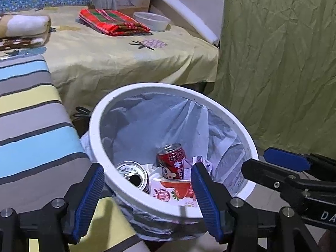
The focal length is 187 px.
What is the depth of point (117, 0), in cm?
98.7
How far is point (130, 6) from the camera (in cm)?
108.1
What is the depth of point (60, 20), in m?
0.860
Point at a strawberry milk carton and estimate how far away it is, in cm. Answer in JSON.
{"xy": [172, 189], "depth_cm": 24.9}
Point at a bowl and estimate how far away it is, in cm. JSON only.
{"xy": [152, 21], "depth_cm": 99.0}
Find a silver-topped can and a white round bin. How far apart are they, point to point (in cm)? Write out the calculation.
Silver-topped can: pixel (131, 174), depth: about 23.1 cm
White round bin: pixel (102, 147), depth: about 19.3 cm
Offset in the image plane: about 4.8 cm
Depth offset = 23.1 - 19.3 = 3.8 cm
Distance = sqrt(offset in the image plane^2 + depth offset^2) = sqrt(4.8^2 + 3.8^2) = 6.1 cm
